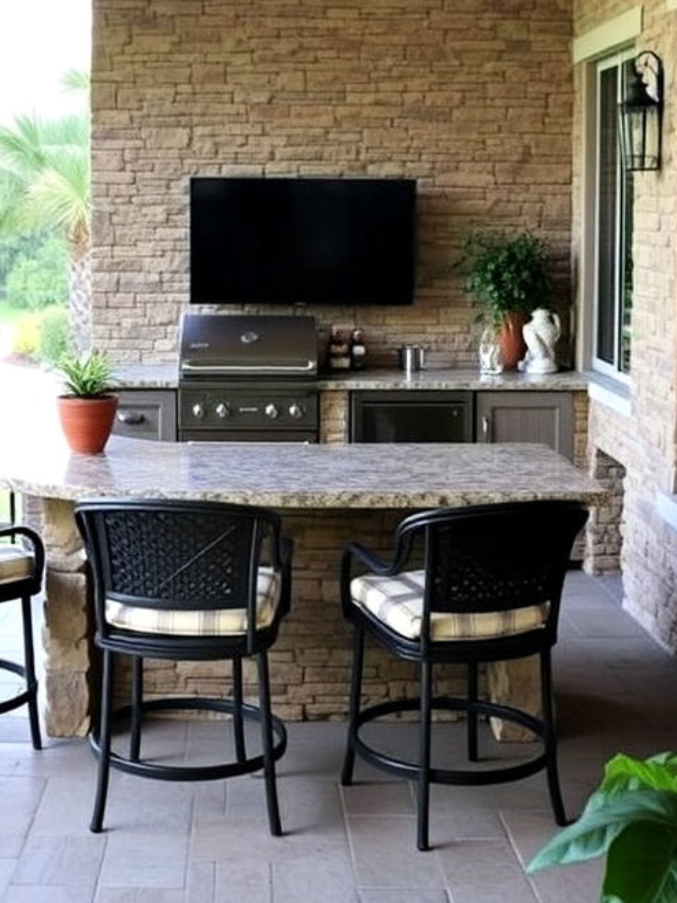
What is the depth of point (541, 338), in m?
6.379
